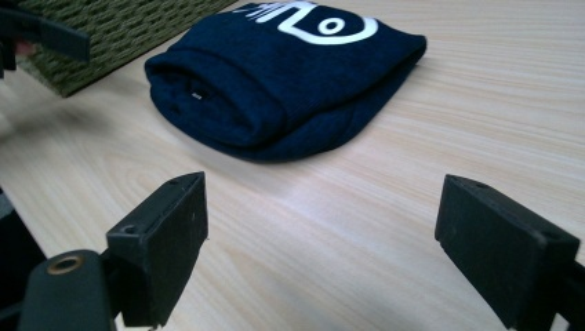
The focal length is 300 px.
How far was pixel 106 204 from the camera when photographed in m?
0.206

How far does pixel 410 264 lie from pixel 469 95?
13.6 centimetres

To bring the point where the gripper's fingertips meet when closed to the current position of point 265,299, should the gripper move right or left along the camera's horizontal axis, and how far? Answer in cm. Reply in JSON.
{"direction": "left", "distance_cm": 2.1}

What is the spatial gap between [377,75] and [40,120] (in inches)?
13.52

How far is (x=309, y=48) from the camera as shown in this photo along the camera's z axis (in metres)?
0.225

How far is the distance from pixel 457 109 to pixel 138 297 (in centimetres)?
20.9

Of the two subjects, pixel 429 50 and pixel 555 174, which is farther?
pixel 429 50

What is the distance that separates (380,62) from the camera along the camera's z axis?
0.211 meters

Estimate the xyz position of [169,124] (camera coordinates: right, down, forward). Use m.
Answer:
(-0.107, -0.035, 0.259)

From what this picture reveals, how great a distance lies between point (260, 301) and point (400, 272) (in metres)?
0.066

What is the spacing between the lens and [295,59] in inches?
8.49

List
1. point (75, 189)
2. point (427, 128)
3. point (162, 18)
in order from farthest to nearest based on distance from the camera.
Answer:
point (162, 18) → point (75, 189) → point (427, 128)

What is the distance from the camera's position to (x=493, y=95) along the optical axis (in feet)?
0.664

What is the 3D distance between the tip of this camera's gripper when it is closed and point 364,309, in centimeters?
6.1

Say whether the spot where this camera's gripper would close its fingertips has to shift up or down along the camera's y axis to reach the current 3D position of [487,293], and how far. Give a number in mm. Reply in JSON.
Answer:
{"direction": "down", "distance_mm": 25}

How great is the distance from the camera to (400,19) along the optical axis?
308 millimetres

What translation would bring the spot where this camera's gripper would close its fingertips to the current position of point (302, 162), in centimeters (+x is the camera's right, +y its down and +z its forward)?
(-0.2, -0.9, 8.4)

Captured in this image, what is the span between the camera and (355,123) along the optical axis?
7.87 inches

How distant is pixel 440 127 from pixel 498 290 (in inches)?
5.58

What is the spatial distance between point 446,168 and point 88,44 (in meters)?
0.295

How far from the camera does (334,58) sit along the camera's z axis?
8.39 inches

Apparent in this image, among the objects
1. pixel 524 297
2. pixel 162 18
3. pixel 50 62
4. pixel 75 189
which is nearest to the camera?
pixel 524 297

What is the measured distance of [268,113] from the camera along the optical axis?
184mm

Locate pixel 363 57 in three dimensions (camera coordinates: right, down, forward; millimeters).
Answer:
(51, -77, 212)

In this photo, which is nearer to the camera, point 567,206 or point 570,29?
point 567,206

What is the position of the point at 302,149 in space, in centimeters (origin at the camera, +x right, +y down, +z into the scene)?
(0.7, -1.0, 18.9)

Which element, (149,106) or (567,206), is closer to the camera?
(567,206)
